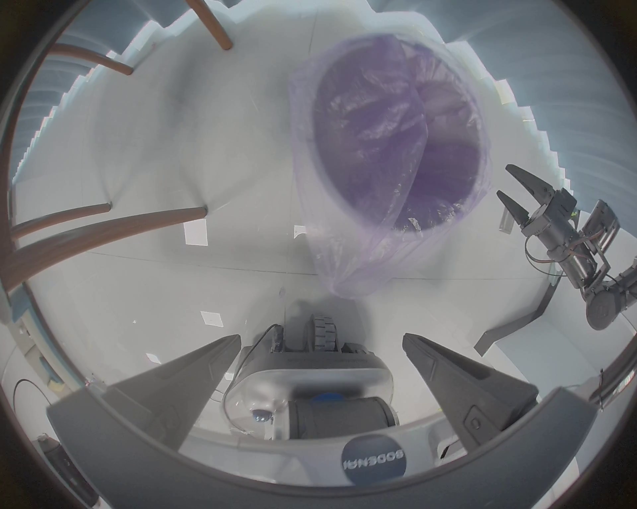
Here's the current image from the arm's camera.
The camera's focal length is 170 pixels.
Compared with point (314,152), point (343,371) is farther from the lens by 18 centimeters.
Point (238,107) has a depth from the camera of 28 centimeters.
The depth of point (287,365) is 32 centimeters.
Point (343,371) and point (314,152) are 38 centimeters apart.
